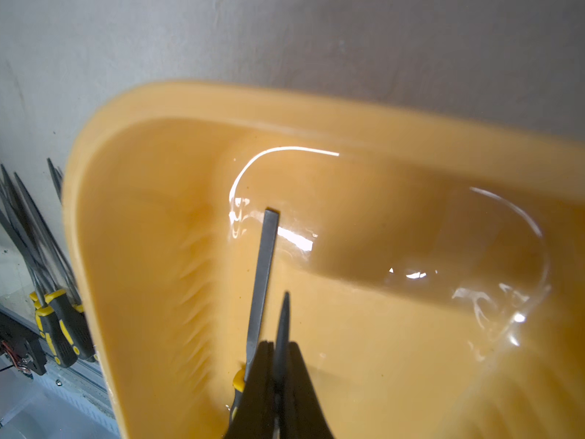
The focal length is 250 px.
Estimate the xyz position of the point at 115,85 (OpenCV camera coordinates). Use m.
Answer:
(-0.093, -0.066, 0.123)

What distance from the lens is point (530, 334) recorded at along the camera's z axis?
9.9 cm

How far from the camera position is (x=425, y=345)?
0.384ft

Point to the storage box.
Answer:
(197,98)

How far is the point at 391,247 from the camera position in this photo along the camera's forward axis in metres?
0.106

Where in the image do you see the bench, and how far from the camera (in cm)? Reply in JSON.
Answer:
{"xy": [310, 38], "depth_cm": 9.0}

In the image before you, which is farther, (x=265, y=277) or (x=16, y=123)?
(x=16, y=123)

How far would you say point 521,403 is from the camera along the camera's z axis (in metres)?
0.101

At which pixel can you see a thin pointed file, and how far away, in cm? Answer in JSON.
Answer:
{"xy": [284, 319], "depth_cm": 9.6}

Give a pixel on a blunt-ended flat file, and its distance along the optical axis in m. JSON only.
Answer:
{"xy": [265, 266], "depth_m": 0.128}

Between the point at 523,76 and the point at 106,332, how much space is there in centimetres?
15.7

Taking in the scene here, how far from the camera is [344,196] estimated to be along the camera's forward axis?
0.104 meters

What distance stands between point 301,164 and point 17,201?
0.258 metres

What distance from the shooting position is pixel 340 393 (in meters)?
0.145

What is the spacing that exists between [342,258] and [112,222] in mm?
90

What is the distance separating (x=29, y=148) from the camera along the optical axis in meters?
0.166

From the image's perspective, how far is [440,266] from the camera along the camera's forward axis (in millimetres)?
103

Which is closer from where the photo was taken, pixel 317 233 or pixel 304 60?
pixel 304 60

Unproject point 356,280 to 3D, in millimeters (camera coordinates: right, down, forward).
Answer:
(29, 26, 116)

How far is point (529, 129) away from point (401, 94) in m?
0.039

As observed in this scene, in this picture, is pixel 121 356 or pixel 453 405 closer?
pixel 121 356
